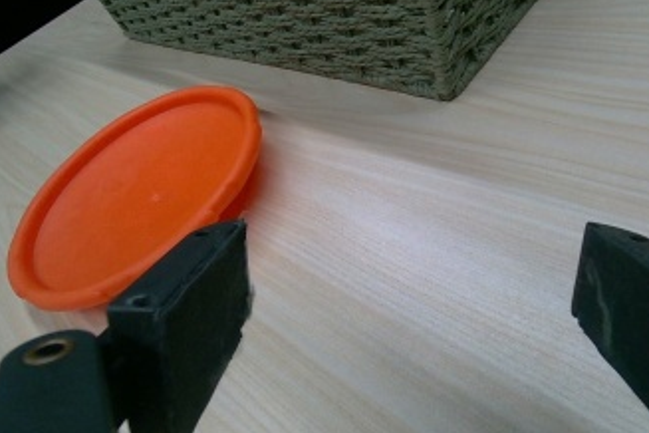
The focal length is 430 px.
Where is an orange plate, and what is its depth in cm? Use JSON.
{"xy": [147, 183], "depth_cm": 25.1}
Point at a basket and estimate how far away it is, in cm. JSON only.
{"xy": [401, 32], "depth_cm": 20.9}
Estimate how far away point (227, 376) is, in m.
0.165
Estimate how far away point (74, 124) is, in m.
0.348
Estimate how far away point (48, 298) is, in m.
0.196
